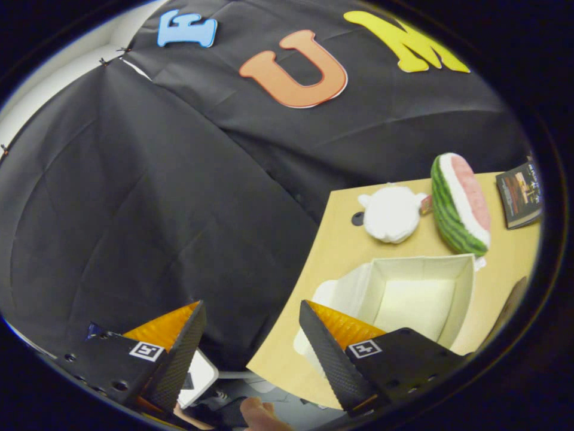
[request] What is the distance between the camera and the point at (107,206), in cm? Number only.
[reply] 53.3
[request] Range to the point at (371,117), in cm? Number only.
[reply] 53.1
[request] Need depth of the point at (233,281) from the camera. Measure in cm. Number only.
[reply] 89.0
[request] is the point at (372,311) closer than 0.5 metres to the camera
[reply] Yes
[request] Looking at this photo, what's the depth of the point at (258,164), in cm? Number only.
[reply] 89.9
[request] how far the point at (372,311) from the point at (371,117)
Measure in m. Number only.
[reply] 0.651
